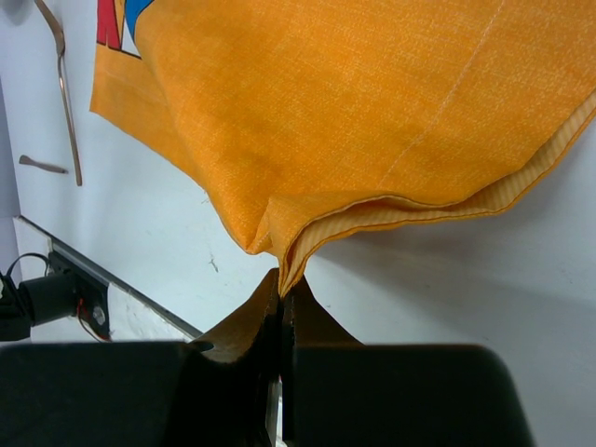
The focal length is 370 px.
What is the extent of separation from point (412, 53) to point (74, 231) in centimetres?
50.2

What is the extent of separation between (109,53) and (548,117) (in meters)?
0.360

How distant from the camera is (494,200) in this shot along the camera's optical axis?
0.500ft

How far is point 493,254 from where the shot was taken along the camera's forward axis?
0.164m

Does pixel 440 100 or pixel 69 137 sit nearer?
pixel 440 100

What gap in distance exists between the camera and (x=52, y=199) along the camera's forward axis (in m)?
0.538

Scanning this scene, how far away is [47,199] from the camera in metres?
0.557

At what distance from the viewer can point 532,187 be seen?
0.145m

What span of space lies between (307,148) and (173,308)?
9.38 inches

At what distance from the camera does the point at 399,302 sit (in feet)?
0.651

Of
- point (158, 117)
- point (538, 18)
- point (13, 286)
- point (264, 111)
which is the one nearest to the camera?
point (538, 18)

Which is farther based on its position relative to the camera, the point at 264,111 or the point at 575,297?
the point at 264,111

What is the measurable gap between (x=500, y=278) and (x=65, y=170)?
522mm

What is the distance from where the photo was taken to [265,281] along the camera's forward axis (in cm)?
12.4

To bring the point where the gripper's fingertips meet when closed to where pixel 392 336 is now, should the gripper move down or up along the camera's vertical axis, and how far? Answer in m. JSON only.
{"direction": "down", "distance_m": 0.042}

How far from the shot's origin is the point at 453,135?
0.159m

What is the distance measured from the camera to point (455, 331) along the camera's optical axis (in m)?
0.180

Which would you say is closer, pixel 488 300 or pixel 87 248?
pixel 488 300

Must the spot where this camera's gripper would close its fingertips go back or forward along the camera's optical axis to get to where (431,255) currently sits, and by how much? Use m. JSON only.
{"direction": "forward", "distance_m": 0.033}

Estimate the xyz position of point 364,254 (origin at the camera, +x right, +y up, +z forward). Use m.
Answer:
(0.036, -0.016, 0.208)

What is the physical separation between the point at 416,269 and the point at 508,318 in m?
0.046

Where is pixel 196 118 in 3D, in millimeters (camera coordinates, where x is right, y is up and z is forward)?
(-63, 65, 222)

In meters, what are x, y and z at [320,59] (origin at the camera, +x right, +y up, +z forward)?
(0.011, 0.089, 0.195)

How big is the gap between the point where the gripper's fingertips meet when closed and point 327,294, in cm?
8.7

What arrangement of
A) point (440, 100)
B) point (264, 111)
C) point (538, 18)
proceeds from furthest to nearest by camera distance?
point (264, 111) → point (440, 100) → point (538, 18)

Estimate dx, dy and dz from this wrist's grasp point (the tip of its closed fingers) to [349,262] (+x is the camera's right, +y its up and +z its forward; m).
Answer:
(0.034, -0.002, 0.066)

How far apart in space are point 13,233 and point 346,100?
2.499 feet
